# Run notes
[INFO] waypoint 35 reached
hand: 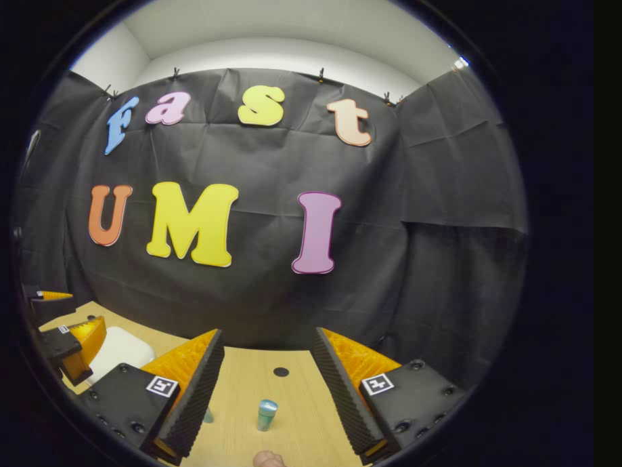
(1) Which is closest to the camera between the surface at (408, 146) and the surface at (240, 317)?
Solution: the surface at (240, 317)
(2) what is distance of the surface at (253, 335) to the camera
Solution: 28.4 in
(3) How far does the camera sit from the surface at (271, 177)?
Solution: 29.3 in
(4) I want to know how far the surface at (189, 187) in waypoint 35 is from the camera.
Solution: 25.8 in
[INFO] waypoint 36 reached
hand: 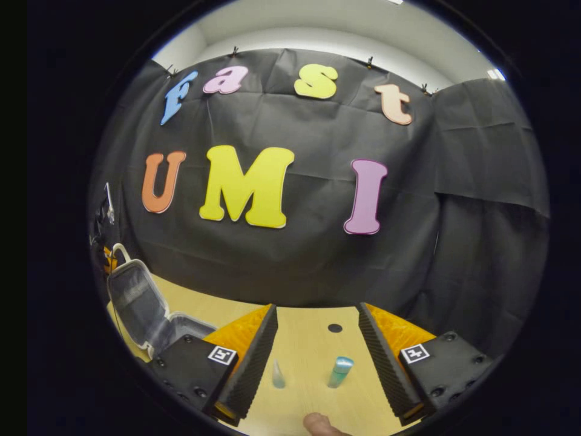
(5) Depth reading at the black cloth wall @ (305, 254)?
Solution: 27.2 in
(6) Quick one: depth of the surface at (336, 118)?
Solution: 27.0 in
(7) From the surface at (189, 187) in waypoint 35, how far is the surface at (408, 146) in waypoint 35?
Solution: 41.5 in
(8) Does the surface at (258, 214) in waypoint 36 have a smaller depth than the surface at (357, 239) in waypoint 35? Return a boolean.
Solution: true
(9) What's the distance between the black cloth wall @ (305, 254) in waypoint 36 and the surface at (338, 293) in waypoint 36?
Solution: 10.4 in
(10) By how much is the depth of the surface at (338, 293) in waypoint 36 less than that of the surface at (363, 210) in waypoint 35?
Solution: 4.7 in
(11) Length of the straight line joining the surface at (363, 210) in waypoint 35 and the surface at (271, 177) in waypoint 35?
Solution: 15.7 in
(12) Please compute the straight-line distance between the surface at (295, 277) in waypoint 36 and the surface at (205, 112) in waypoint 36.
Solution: 35.1 in
